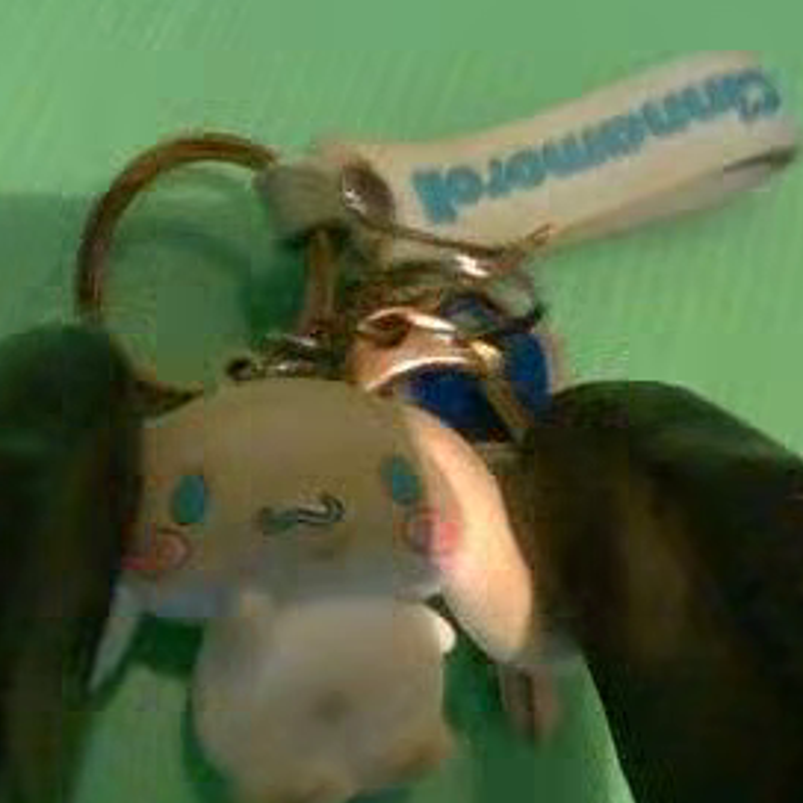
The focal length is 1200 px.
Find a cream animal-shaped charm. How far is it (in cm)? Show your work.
Position in the image: (305, 506)
Edge pixels: (146, 443), (440, 703)
Apparent span = sqrt((440 - 146)^2 + (703 - 443)^2) = 392 px
Physical span: about 3.3 cm
Depth = focal length * physical span / apparent span = 1200 * 3.3 / 392 = 10.1 cm
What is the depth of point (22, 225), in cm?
12.1
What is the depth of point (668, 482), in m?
0.079
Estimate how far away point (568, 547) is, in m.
0.099
